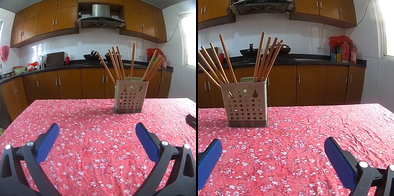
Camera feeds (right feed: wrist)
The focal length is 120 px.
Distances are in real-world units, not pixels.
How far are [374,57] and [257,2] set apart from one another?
70.63 inches

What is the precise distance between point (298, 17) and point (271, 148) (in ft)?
6.315

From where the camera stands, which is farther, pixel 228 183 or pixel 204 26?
pixel 204 26

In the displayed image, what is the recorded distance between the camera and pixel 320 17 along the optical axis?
1582mm

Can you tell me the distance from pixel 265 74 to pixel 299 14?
1.654m

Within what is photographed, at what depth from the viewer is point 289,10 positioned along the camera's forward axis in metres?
1.593

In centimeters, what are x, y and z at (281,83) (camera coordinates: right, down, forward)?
(-17.2, -17.7, 149.9)

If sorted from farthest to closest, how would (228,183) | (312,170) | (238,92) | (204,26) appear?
(204,26) → (238,92) → (312,170) → (228,183)

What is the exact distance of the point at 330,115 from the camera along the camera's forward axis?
0.461 m

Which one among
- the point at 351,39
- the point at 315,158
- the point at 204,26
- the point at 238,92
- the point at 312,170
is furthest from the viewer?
the point at 351,39

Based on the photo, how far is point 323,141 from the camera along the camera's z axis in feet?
1.019

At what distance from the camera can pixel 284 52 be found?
62.96 inches

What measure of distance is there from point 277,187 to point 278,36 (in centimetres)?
201.8

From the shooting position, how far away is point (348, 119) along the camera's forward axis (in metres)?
0.440

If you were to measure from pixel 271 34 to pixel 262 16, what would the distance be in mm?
366

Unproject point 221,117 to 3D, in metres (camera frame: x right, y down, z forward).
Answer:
(-0.269, 0.072, 0.389)

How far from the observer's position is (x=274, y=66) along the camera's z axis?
4.622 feet

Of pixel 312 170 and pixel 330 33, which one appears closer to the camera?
pixel 312 170

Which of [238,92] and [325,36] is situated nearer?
[238,92]

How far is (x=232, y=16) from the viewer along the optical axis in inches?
53.56

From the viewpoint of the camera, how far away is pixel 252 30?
1.674 meters

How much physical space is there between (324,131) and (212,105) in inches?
60.18

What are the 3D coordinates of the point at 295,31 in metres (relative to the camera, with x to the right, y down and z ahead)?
(0.026, -1.102, 1.851)
